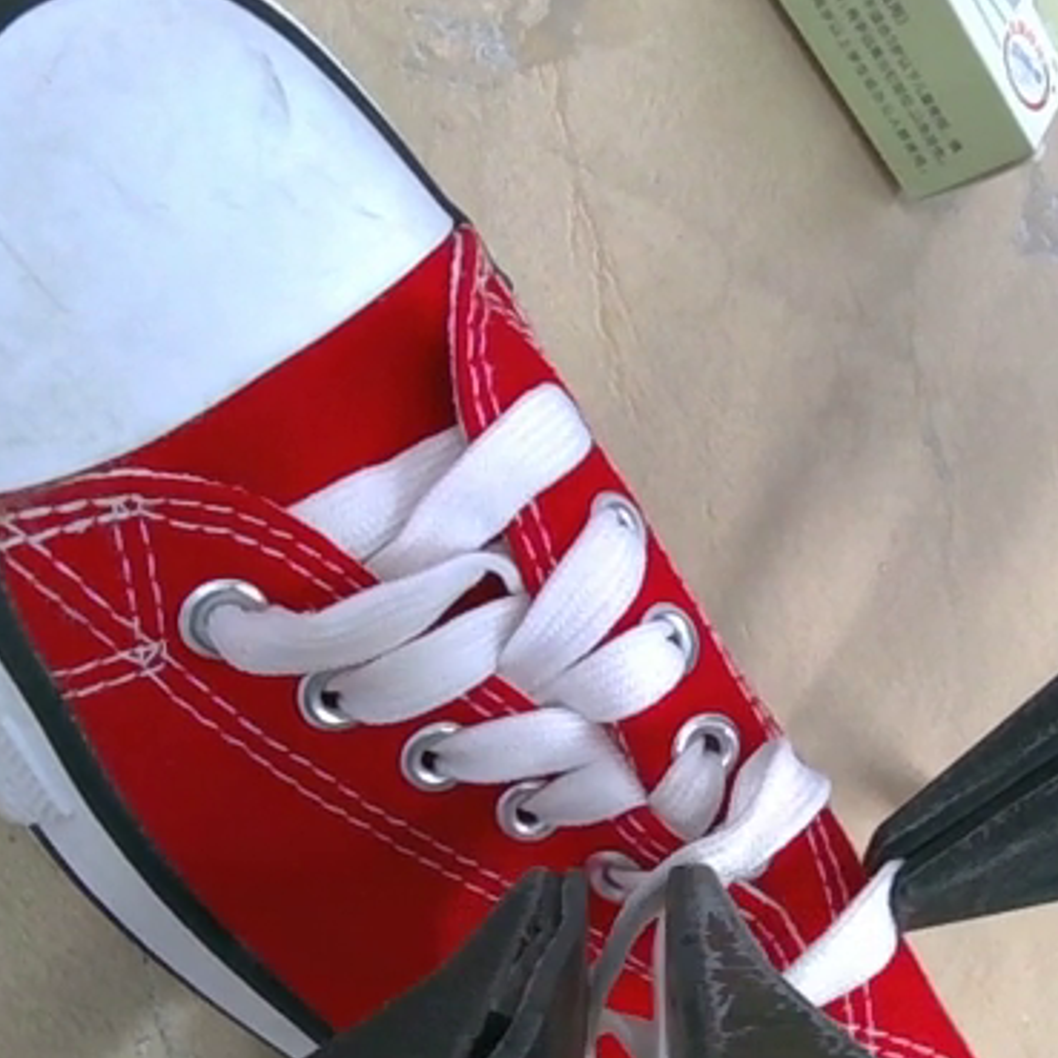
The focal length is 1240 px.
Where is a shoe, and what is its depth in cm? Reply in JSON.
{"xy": [311, 649], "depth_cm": 13.9}
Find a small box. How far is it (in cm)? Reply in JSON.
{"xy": [953, 61], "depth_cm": 24.4}
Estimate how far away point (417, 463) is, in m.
0.151
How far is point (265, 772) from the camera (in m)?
0.147
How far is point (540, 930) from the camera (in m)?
0.118
